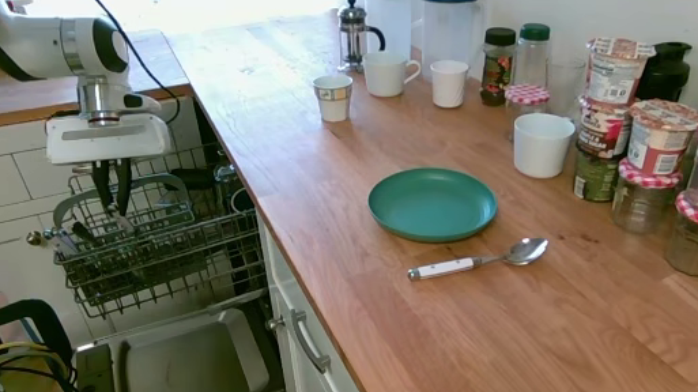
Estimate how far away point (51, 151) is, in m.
0.917
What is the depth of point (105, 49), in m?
0.838
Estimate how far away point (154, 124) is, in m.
0.925
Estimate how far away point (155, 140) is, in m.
0.929
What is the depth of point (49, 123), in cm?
93.3
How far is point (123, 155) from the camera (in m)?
0.929
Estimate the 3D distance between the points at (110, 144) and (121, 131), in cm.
3.0
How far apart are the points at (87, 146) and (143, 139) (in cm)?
9.5
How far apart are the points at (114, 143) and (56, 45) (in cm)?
18.0
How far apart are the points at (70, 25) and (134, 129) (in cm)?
18.9
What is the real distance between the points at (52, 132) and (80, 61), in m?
0.168
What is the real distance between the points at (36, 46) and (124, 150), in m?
0.202
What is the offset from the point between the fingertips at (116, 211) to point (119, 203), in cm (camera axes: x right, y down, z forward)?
1.0, -1.4, -1.0
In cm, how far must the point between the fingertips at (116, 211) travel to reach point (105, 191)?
4.0
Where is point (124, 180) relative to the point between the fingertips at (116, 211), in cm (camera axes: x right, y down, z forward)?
1.8, -5.5, -0.6
